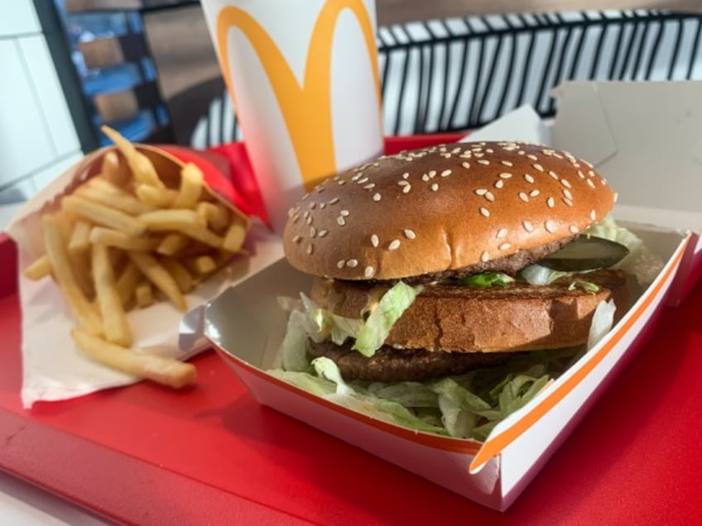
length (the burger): 4 in
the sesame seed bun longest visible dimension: 4 in
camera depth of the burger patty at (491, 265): 11 in
